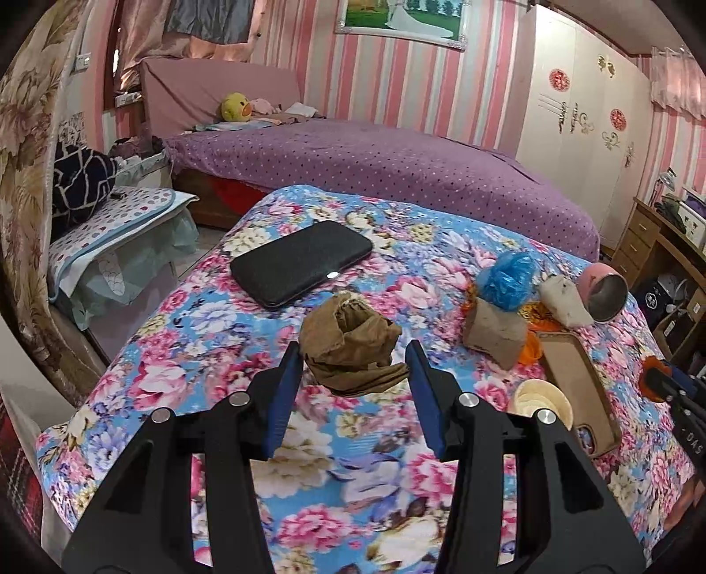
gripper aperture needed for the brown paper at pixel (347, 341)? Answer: About 1.6 inches, judging by the image.
